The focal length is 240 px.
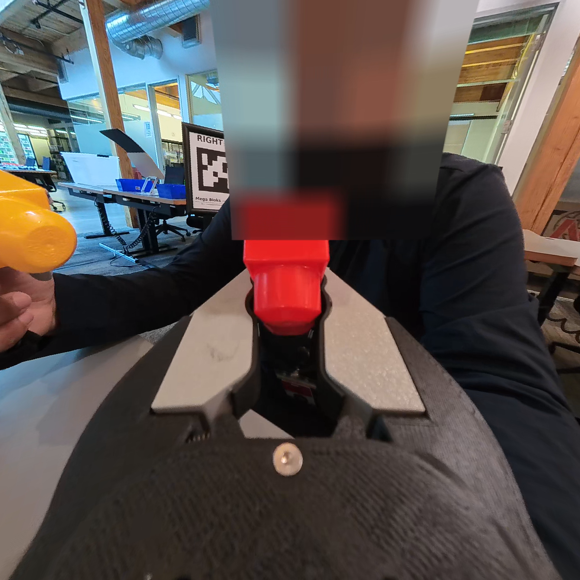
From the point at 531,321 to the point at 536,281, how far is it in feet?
9.501

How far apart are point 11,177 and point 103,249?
11.956 ft

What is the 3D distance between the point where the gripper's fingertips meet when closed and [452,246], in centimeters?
23.6

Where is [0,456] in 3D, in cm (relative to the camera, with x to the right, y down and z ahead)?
(-23.5, 13.5, 19.7)

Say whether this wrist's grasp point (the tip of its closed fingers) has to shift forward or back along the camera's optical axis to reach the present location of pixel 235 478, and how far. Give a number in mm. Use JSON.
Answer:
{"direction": "back", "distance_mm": 106}

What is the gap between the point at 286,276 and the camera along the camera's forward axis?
0.088m

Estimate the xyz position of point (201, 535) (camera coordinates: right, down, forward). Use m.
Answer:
(-0.015, 0.041, 0.041)

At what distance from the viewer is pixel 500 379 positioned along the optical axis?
215mm

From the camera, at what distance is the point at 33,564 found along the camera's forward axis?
0.133 feet

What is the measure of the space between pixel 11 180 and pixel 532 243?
156.0 centimetres

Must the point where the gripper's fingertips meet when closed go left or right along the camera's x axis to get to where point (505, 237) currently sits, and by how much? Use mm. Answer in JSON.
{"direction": "right", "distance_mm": 236}

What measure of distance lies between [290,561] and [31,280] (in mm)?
275

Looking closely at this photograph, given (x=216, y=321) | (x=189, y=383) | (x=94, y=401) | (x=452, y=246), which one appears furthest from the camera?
(x=452, y=246)

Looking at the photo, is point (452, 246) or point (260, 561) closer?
point (260, 561)

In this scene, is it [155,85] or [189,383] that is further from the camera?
[155,85]

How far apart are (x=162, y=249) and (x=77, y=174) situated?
1252 millimetres

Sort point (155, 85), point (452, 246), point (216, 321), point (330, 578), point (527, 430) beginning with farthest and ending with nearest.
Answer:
1. point (155, 85)
2. point (452, 246)
3. point (527, 430)
4. point (216, 321)
5. point (330, 578)

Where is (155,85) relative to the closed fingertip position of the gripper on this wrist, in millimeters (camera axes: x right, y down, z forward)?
(-2365, -3580, 4133)

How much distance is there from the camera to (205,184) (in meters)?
0.937

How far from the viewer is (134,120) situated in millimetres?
4747

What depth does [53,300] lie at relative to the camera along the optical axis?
258mm

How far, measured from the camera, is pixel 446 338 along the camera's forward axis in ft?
0.867

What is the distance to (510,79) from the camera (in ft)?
9.454

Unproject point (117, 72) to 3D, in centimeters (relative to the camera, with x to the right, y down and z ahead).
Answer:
(-308.4, -387.1, 434.0)

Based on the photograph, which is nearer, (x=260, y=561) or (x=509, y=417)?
(x=260, y=561)

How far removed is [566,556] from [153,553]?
0.205 m

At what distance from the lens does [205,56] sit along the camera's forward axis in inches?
144.61
